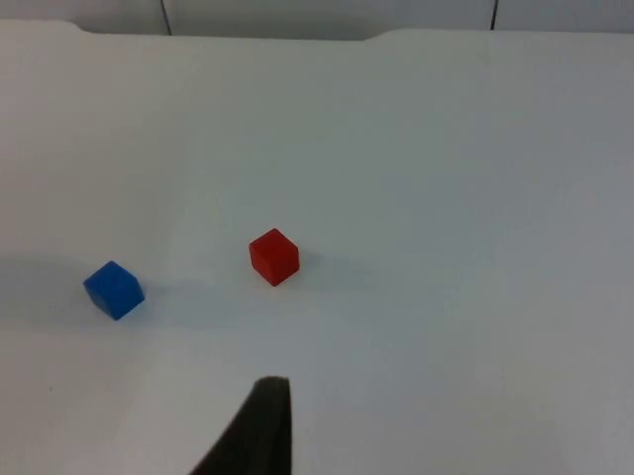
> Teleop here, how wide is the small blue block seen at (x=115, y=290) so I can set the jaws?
About 0.040 metres
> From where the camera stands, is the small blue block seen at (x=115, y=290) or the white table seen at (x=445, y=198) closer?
The small blue block
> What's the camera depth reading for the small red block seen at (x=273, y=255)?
About 0.480 metres
